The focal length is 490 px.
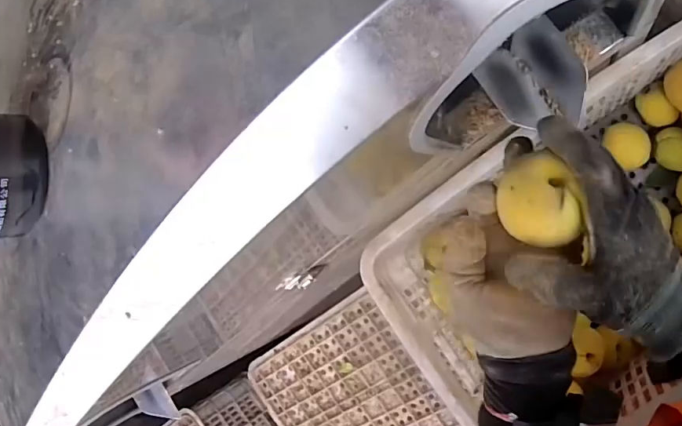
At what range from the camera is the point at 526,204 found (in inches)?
11.16

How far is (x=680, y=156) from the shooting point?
0.551 meters

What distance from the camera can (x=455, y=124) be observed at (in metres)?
0.422

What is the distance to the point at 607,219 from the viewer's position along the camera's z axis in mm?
248

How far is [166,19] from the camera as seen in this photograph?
0.892ft

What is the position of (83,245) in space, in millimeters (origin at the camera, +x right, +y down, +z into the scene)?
(-193, 20, 319)

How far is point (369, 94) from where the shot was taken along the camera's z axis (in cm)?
23.6

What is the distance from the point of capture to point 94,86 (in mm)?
309

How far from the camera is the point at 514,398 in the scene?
0.309m

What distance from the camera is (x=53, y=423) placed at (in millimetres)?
414
